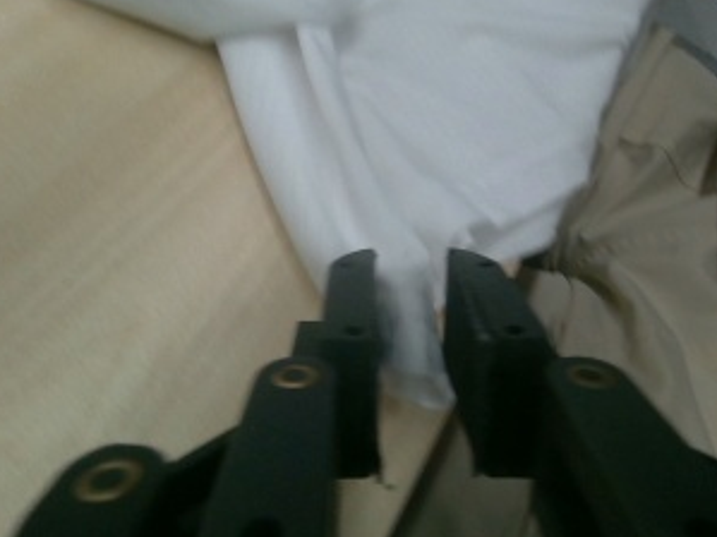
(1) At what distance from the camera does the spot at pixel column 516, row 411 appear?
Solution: The photo places the spot at pixel column 516, row 411 at a depth of 79mm.
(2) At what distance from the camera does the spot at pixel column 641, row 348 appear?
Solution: The photo places the spot at pixel column 641, row 348 at a depth of 235mm.
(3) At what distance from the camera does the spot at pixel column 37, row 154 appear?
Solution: The photo places the spot at pixel column 37, row 154 at a depth of 125mm.
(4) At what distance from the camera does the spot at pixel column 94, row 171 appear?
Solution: The photo places the spot at pixel column 94, row 171 at a depth of 127mm.
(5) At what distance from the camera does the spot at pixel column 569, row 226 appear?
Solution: The photo places the spot at pixel column 569, row 226 at a depth of 311mm.
